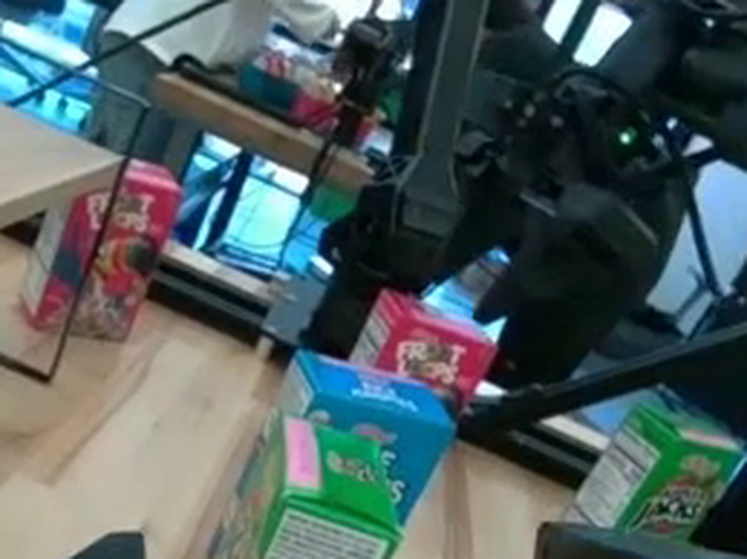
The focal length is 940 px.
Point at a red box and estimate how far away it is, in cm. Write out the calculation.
Location: (419, 344)
Opposite edges: (366, 320), (482, 378)
Apparent size = √((482 − 366)² + (378 − 320)²) = 130 px
Actual size ≈ 8.5 cm
Distance from the camera = focal length × actual size / apparent size = 940 × 8.5 / 130 = 61.5 cm
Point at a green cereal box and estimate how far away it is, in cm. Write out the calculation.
Location: (661, 473)
Opposite edges: (603, 452), (707, 509)
Apparent size = √((707 − 603)² + (509 − 452)²) = 119 px
Actual size ≈ 8.2 cm
Distance from the camera = focal length × actual size / apparent size = 940 × 8.2 / 119 = 64.8 cm
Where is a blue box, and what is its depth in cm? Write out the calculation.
Location: (341, 396)
Opposite edges: (303, 351), (432, 471)
Apparent size = √((432 − 303)² + (471 − 351)²) = 176 px
Actual size ≈ 8.2 cm
Distance from the camera = focal length × actual size / apparent size = 940 × 8.2 / 176 = 43.8 cm
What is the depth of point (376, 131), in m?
2.090
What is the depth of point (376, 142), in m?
2.084
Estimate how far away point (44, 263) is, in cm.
63.5
